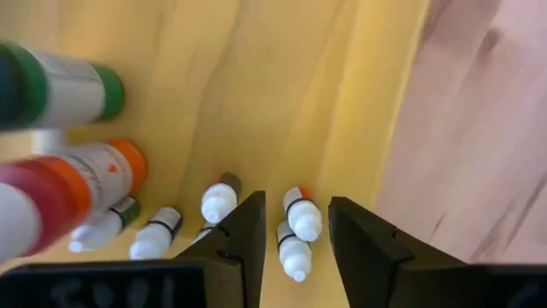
> Tell me the x, y, z offset in inches from the gripper's fingertips to the bottle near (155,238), along camera axes x right, y up, z backward.
(-2.8, -0.9, -1.2)
